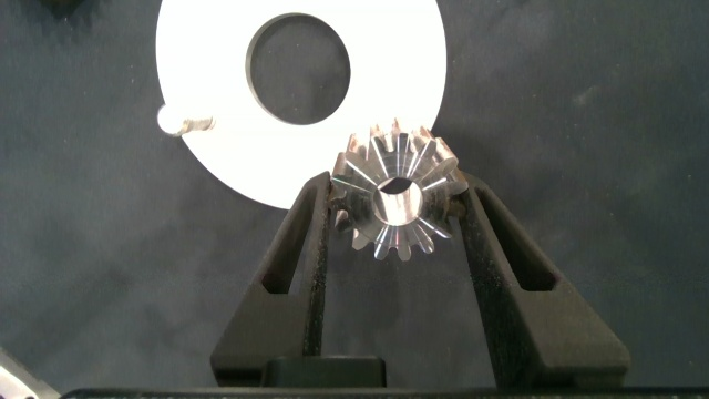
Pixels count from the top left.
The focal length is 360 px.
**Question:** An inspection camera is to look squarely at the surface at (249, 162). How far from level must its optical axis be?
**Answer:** 89 degrees

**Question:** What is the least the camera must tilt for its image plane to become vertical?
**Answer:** 72 degrees

